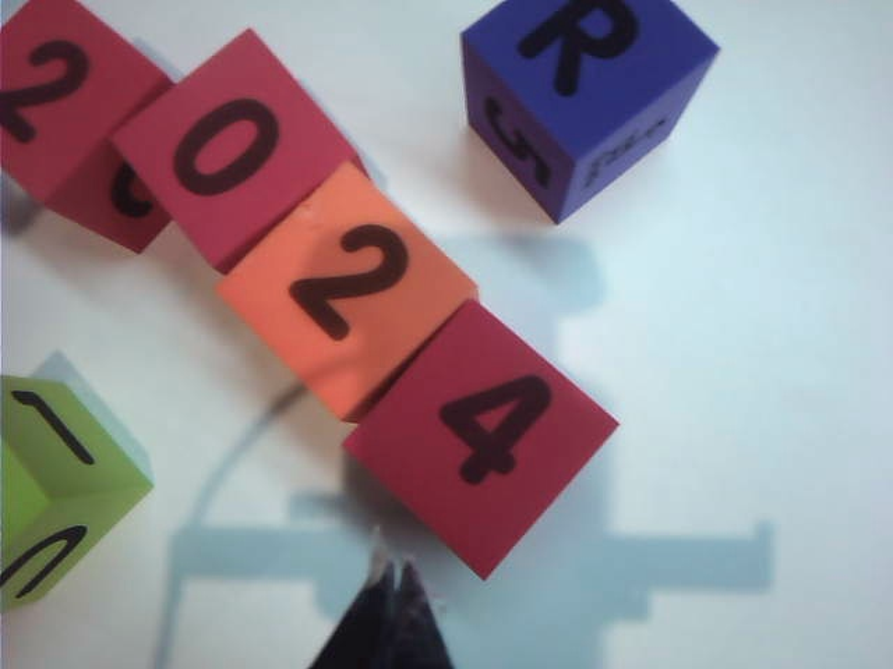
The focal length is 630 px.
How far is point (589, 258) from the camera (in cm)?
21.6
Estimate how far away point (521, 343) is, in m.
0.162
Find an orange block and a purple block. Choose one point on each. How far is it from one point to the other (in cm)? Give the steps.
Orange block: at (345, 289), depth ≈ 16.7 cm
Purple block: at (578, 84), depth ≈ 17.2 cm
Difference across the image ≈ 8.4 cm
Depth difference = 17.2 − 16.7 = 0.5 cm
Total distance = √(difference across the image² + depth difference²) = √(8.4² + 0.5²) = 8.4 cm
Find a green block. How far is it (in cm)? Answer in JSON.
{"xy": [73, 484], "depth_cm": 17.6}
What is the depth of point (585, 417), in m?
0.159
